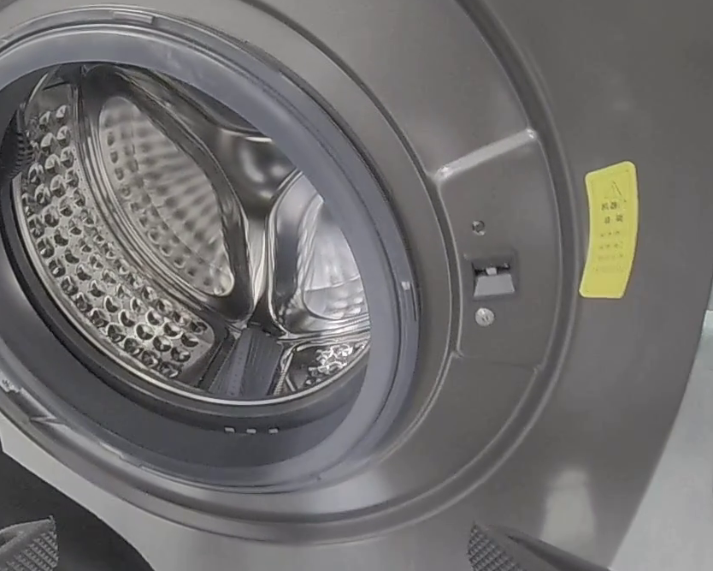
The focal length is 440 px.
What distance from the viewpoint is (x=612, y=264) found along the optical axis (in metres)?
0.174

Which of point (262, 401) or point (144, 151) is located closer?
point (262, 401)

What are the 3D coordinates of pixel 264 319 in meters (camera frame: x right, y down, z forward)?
(-0.121, 0.045, 0.583)

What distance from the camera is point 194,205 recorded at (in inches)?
20.11

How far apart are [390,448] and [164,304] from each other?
385mm

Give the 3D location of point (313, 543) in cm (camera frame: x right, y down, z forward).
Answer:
(-2.7, 20.8, 32.7)

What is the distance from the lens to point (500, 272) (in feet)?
0.623

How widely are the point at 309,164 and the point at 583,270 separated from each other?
0.387 feet

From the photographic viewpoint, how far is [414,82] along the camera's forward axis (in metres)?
0.155

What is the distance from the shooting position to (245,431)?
0.344 metres

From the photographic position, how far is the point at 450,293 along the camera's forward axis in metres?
0.199

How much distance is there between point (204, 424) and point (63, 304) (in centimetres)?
17.0

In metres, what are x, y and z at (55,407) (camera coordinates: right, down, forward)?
(-0.244, 0.101, 0.301)

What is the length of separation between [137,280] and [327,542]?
1.258 ft

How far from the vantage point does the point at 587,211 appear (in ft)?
0.541

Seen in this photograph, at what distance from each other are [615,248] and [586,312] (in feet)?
0.103

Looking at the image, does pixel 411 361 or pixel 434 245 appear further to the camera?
pixel 411 361

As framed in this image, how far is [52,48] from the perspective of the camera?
0.500ft

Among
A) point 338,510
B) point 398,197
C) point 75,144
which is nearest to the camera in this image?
point 398,197

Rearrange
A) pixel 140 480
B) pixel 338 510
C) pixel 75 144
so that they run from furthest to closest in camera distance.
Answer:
pixel 75 144 → pixel 140 480 → pixel 338 510

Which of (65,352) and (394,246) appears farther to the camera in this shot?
(65,352)

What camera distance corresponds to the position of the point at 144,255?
0.522 m

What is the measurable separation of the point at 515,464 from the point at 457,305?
0.111 metres
